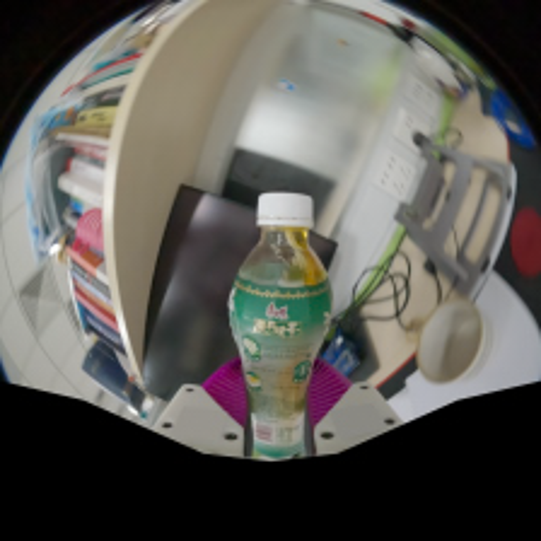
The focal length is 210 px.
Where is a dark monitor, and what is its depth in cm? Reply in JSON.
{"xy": [206, 237], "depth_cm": 36.9}
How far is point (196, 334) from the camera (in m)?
0.412
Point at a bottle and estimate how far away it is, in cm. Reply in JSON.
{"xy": [281, 300], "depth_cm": 9.2}
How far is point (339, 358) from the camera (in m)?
0.411
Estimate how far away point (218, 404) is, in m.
0.084
